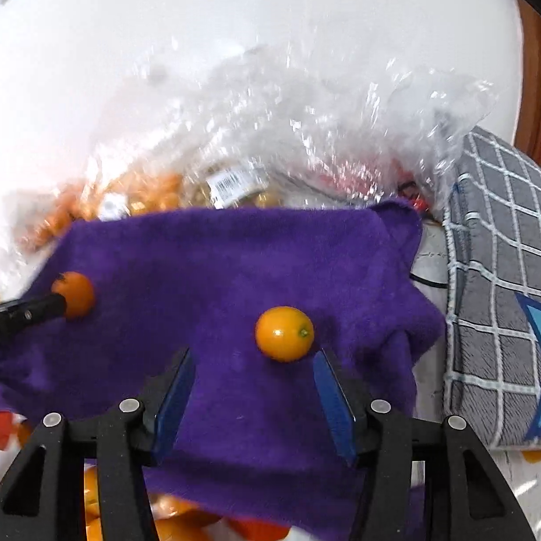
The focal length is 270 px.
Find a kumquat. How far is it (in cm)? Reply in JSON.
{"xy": [284, 333], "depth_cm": 14.9}
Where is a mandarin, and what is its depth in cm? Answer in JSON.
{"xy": [75, 293], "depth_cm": 19.9}
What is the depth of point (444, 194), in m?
0.182
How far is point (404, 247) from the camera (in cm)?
19.9
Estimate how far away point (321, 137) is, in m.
0.235
